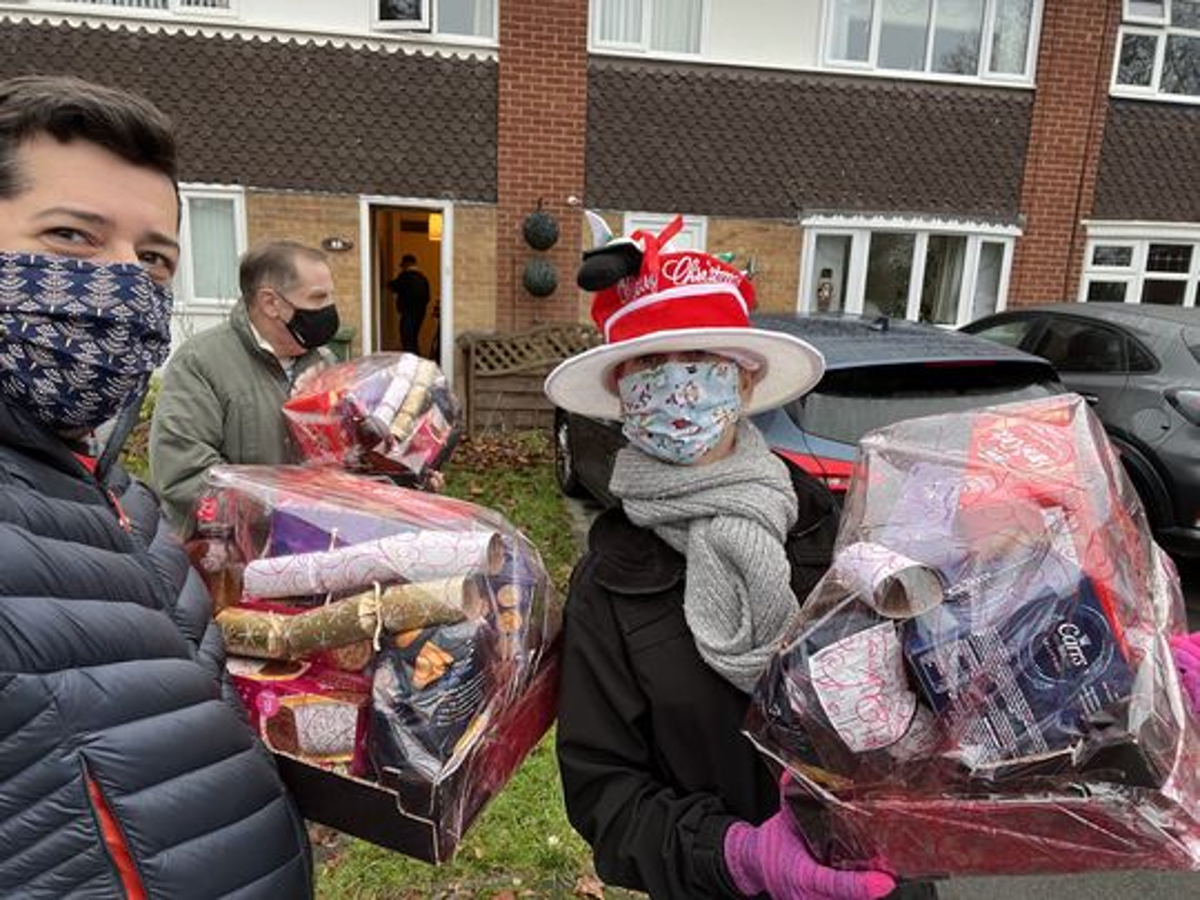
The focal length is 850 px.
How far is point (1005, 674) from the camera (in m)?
0.992
